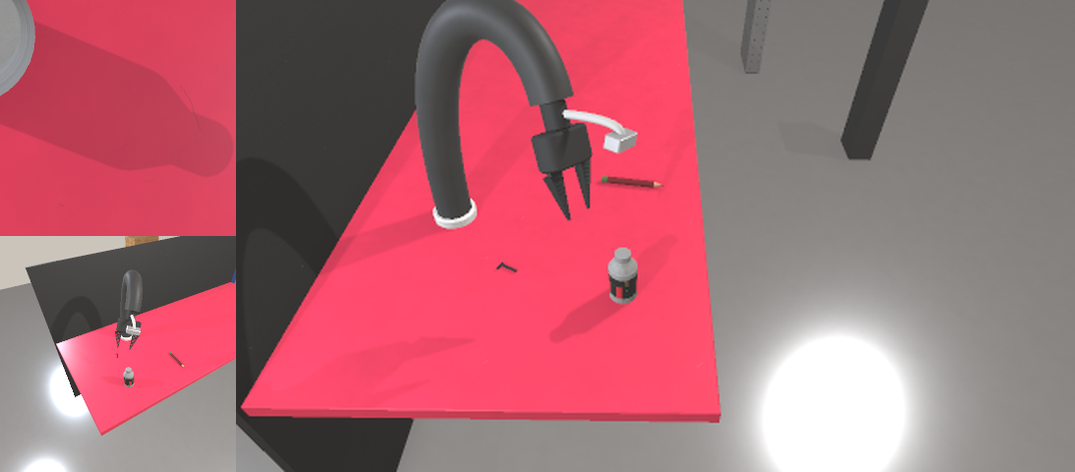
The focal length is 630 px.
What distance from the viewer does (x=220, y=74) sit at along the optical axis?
358 millimetres

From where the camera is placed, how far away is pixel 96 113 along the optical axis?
13.17 inches

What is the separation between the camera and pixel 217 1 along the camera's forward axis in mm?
355

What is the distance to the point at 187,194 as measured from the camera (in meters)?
0.355

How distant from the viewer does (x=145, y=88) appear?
343 mm
